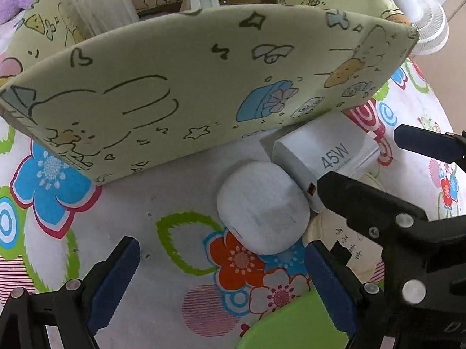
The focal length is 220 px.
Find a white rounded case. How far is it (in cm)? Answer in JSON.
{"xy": [261, 207], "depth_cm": 11.4}
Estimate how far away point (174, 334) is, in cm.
10.8
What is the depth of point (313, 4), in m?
0.129
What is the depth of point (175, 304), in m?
0.114
